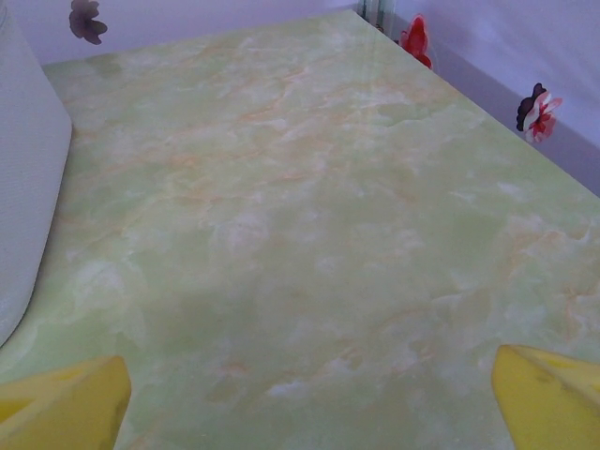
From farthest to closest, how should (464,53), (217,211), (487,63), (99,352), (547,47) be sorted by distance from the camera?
(464,53), (487,63), (547,47), (217,211), (99,352)

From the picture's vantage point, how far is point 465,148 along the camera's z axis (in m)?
0.251

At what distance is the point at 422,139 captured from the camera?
0.259 meters

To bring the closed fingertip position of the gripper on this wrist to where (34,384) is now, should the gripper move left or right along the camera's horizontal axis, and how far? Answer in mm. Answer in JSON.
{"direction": "left", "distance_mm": 58}

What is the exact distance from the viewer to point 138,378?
152 mm

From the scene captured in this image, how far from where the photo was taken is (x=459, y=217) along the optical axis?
209 millimetres

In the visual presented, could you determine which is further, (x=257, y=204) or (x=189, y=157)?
(x=189, y=157)

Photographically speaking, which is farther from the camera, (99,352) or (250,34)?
(250,34)

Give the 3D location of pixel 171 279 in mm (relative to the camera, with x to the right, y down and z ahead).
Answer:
(-67, 27, 185)

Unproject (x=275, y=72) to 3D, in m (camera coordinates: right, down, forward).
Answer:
(-0.025, -0.138, 0.327)

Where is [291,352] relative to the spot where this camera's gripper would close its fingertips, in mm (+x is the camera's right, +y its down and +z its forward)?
(-7, 19, 66)

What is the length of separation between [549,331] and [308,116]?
0.674 ft

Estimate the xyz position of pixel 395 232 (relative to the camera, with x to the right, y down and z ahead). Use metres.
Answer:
(0.051, 0.004, 0.203)

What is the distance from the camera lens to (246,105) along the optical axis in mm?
292

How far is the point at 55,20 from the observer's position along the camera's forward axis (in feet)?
1.146

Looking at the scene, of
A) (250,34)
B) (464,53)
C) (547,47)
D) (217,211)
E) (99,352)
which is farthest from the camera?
(250,34)

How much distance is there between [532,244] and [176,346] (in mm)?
188

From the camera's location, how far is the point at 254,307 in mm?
173

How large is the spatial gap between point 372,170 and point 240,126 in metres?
0.106

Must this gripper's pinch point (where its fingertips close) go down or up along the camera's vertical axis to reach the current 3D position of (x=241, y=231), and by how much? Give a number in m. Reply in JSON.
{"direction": "up", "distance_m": 0.033}

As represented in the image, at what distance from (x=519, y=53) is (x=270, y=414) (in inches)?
13.17

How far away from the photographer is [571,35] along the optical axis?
262 mm

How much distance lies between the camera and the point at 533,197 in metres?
0.219

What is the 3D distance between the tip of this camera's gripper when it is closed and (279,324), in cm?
7.6

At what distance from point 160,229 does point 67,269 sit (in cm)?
5.0

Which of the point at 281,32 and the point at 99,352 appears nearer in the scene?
the point at 99,352

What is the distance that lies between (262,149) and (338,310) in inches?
5.19
